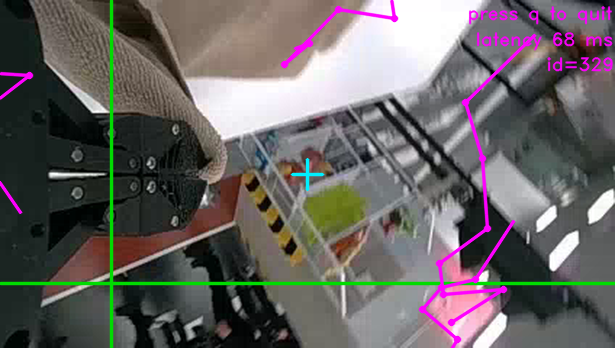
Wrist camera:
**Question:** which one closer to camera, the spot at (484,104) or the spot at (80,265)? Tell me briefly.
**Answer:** the spot at (80,265)

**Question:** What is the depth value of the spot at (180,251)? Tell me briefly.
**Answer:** Somewhere near 296 centimeters.

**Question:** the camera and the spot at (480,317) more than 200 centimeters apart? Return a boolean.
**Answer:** True

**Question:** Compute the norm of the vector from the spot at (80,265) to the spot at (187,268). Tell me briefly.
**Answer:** Roughly 132 centimeters in a straight line.

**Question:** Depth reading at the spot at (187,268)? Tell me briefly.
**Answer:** The camera is 345 centimeters from the spot at (187,268).

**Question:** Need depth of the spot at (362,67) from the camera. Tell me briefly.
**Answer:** Roughly 69 centimeters.

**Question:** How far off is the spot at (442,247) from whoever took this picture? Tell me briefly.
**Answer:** It's 270 centimeters away.

